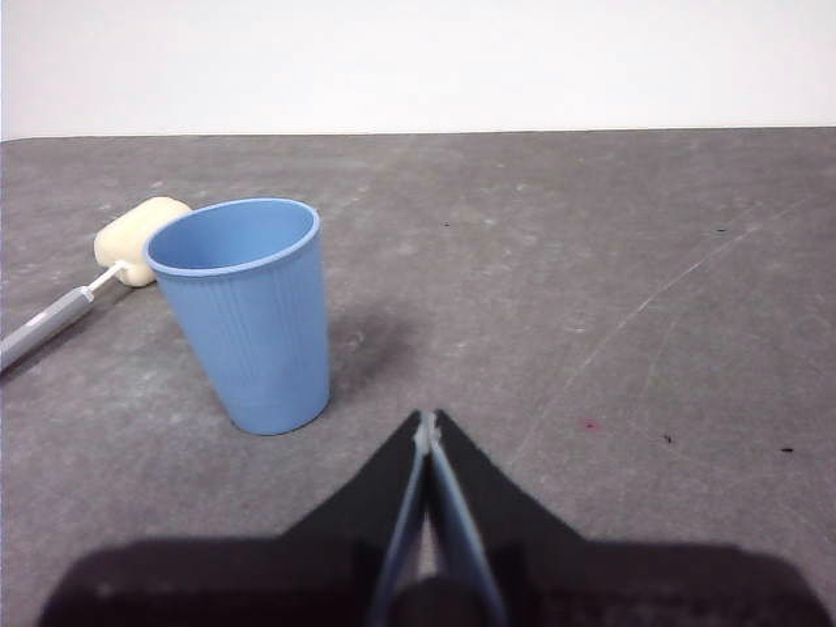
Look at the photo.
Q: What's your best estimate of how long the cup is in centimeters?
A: 12.3 centimetres
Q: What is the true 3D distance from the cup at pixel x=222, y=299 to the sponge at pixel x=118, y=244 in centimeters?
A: 23.7 centimetres
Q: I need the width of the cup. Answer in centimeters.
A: 7.0 centimetres
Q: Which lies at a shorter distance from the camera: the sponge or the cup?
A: The cup
